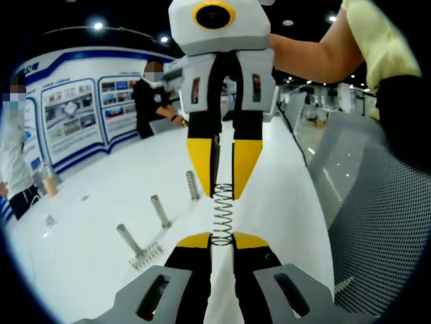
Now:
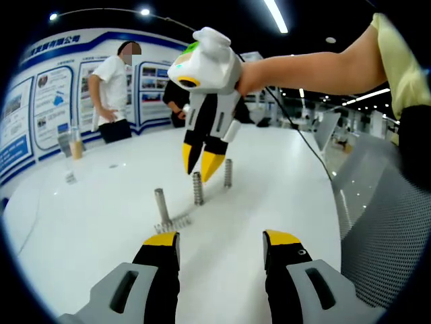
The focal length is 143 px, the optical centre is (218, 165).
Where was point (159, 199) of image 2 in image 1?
[124, 235]
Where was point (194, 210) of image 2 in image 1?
[163, 235]
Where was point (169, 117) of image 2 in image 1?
[135, 129]
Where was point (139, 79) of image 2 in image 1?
[99, 96]
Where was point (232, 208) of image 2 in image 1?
[203, 224]
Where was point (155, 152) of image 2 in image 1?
[122, 173]
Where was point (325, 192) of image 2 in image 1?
[303, 180]
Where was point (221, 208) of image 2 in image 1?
[192, 227]
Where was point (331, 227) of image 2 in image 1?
[316, 222]
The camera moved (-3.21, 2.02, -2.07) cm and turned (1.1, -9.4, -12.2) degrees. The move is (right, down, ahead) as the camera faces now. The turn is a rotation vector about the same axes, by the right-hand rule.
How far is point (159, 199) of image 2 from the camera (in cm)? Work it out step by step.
In image 1: (124, 235)
Lens distortion: too large to triangulate
Depth by eye ≈ 16.6 cm
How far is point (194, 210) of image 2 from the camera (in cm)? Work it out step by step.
In image 1: (163, 235)
Lens distortion: too large to triangulate
Depth by eye ≈ 22.3 cm
